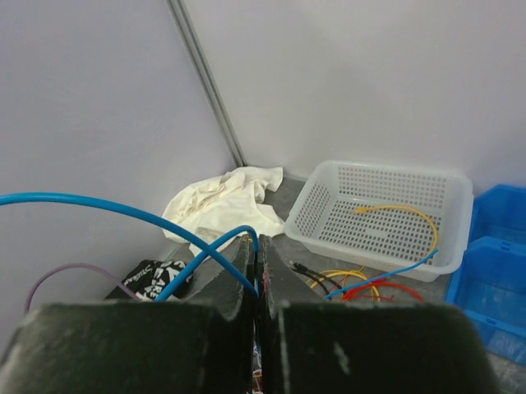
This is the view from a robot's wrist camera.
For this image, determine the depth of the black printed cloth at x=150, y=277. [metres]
0.803 metres

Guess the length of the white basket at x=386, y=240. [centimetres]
35.6 centimetres

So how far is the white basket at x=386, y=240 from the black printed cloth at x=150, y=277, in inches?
22.8 inches

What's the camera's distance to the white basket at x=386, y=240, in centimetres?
73.6 centimetres

